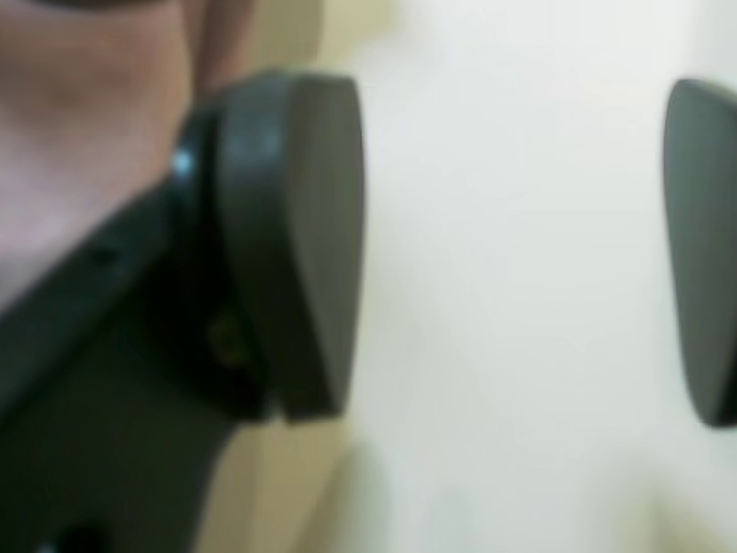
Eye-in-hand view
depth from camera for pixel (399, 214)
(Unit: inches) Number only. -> 8
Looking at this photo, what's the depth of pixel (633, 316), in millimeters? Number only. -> 194
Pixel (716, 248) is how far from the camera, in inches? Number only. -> 3
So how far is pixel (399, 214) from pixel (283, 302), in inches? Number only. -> 5
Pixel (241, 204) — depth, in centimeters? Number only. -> 8
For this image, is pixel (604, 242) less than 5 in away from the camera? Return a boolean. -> false
